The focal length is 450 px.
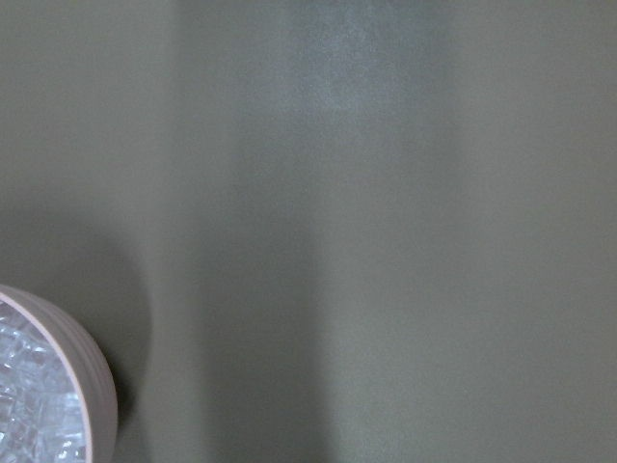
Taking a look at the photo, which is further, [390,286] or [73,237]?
[73,237]

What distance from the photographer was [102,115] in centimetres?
35.4

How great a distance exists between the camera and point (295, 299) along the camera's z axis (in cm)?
33.6

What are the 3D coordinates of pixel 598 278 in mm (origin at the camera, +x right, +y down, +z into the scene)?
(206, 34, 318)

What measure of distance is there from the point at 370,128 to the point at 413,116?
3.3 centimetres

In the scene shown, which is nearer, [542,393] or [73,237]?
[542,393]

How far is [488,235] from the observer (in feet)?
1.07

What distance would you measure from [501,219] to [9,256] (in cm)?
38.4

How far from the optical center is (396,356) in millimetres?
327

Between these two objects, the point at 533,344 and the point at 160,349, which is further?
the point at 160,349

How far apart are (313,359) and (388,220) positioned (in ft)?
0.39

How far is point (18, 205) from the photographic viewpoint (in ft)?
1.17

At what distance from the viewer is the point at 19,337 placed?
0.968 feet

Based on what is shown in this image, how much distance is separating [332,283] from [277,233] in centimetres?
5.6

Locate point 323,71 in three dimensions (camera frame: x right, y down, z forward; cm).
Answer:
(1.1, -12.1, 34.0)

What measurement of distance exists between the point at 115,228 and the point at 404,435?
269 mm

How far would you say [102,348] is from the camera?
13.68 inches

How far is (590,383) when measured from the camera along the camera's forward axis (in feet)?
1.03

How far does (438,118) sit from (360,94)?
61 millimetres

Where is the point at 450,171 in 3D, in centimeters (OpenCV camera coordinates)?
(10.4, -4.4, 32.9)

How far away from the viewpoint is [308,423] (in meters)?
0.33
